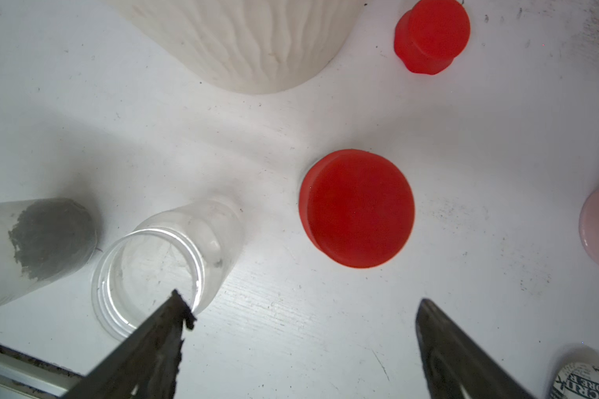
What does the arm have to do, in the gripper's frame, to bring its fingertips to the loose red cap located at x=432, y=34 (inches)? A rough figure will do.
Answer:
5 inches to the right, 3 inches up and 9 inches forward
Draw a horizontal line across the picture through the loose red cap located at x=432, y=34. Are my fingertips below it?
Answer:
yes
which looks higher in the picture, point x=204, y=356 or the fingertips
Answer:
the fingertips
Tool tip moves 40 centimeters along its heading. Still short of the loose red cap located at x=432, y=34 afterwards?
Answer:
no
